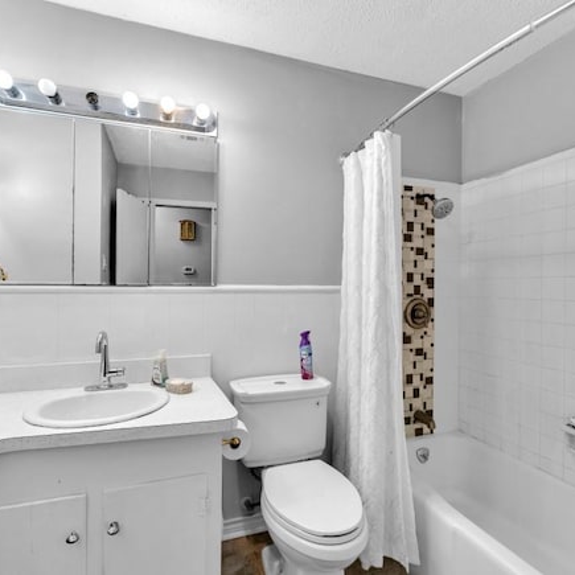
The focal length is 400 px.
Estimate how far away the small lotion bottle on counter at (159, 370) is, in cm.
172.0
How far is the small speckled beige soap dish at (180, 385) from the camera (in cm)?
161.8
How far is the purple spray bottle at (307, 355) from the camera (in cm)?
193.6
